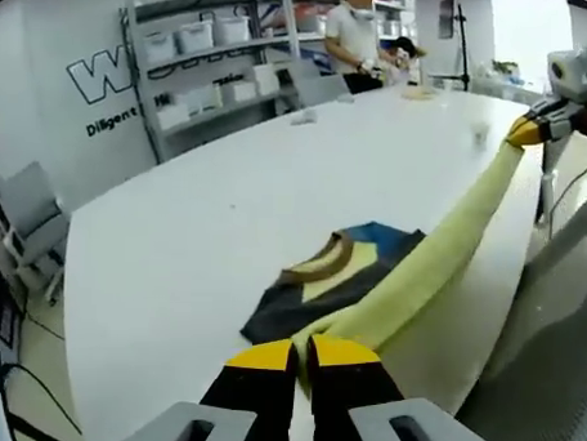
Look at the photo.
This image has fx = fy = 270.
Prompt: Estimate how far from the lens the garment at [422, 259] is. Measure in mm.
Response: 147

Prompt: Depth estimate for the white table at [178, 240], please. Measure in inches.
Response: 22.1

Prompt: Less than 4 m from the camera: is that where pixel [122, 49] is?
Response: Yes.

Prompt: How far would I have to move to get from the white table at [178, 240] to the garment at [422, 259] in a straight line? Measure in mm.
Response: 528

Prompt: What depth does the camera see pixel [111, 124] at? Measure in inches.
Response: 80.1

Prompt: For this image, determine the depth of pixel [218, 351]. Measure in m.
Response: 0.330

